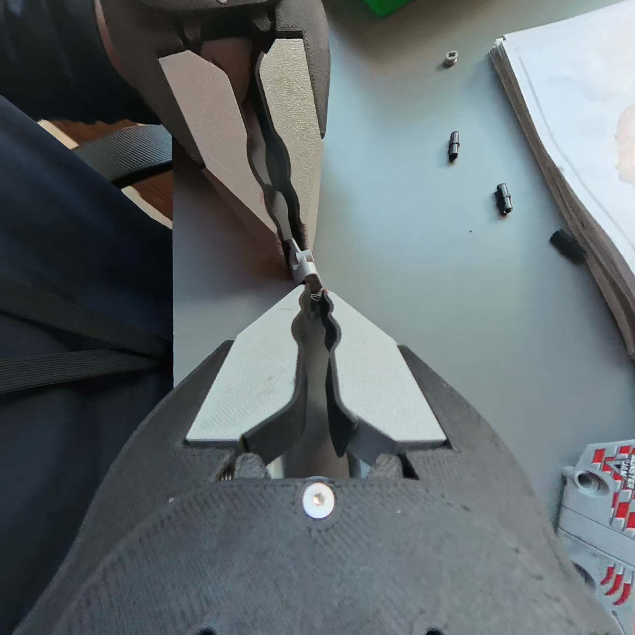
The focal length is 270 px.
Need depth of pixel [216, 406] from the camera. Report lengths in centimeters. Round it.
About 7 centimeters.
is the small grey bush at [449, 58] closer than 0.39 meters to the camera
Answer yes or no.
Yes.
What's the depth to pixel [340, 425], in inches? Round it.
About 3 inches.
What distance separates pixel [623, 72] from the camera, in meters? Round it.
About 0.14 meters.
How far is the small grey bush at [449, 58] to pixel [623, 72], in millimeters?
About 91 millimeters.
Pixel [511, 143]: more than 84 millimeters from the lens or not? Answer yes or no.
Yes.
